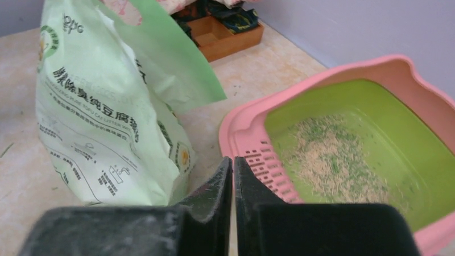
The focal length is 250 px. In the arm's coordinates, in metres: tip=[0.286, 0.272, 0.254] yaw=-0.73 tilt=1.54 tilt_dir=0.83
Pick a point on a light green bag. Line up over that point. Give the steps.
Light green bag: at (124, 72)
Where the gripper would land: (209, 250)
Error right in the image ≈ -0.085 m
Error up in the image ≈ 0.073 m
Image right, in the arm's axes = (cos(yaw), sin(yaw)) = (cos(-0.73), sin(-0.73)) = (0.745, -0.667)
Image up, in the arm's axes = (-sin(yaw), cos(yaw)) = (0.667, 0.745)
Move = error right * image right + error up * image up = -0.085 * (0.745, -0.667) + 0.073 * (0.667, 0.745) = (-0.015, 0.111) m
Goal = tip + move = (0.286, 0.272) + (-0.015, 0.111) = (0.271, 0.383) m
Length of the move = sqrt((-0.015)^2 + 0.111^2) = 0.112 m
Lined up before moving (within 0.02 m)? 0.112 >= 0.02, so no
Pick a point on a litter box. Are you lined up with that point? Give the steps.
Litter box: at (421, 136)
Where the gripper would land: (209, 250)
Error right in the image ≈ 0.356 m
Error up in the image ≈ 0.178 m
Image right, in the arm's axes = (cos(yaw), sin(yaw)) = (cos(-0.73), sin(-0.73)) = (0.745, -0.667)
Image up, in the arm's axes = (-sin(yaw), cos(yaw)) = (0.667, 0.745)
Move = error right * image right + error up * image up = 0.356 * (0.745, -0.667) + 0.178 * (0.667, 0.745) = (0.384, -0.105) m
Goal = tip + move = (0.286, 0.272) + (0.384, -0.105) = (0.670, 0.167) m
Length of the move = sqrt(0.384^2 + (-0.105)^2) = 0.398 m
Lined up (within 0.02 m)? 0.398 >= 0.02, so no
